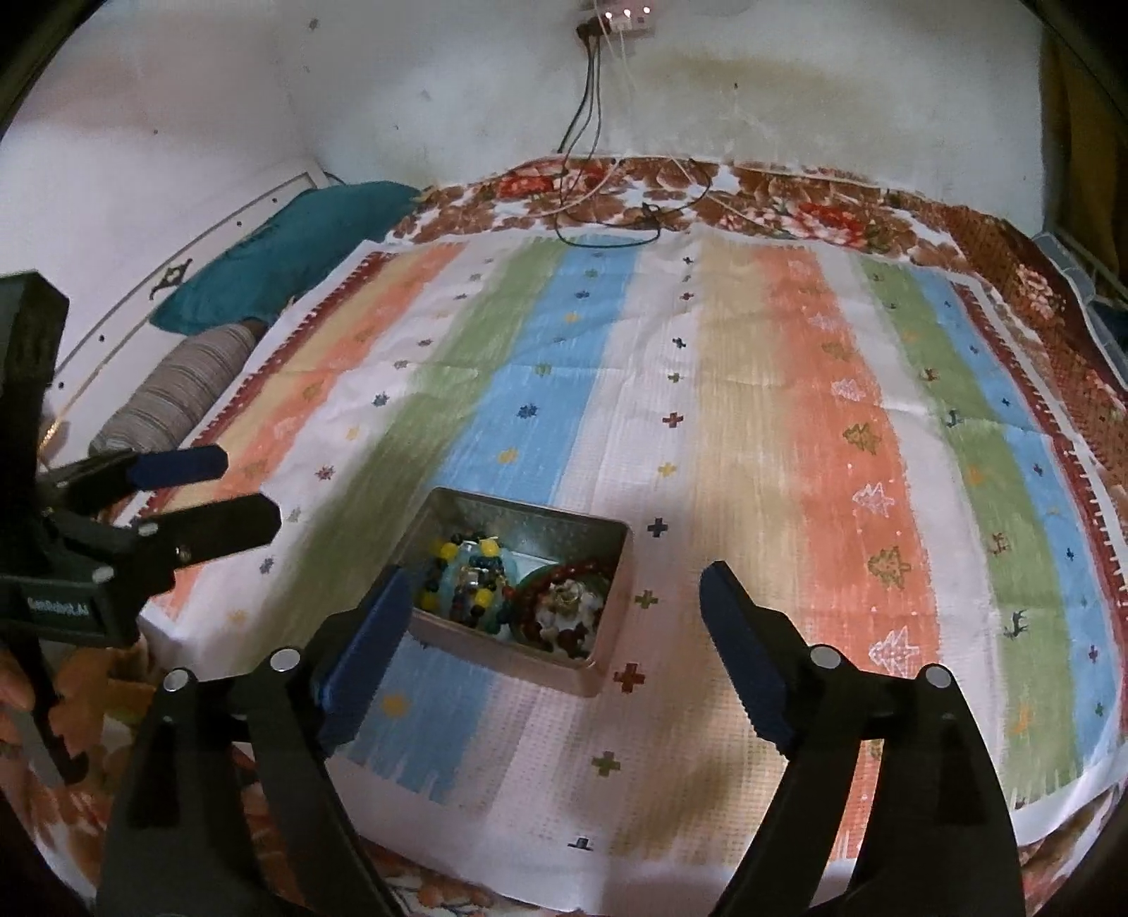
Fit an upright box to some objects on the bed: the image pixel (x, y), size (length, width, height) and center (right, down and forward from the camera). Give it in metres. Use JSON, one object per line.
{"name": "rectangular metal tray", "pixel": [550, 535], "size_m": [0.154, 0.107, 0.059], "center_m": [-0.035, 0.086, 0.270]}

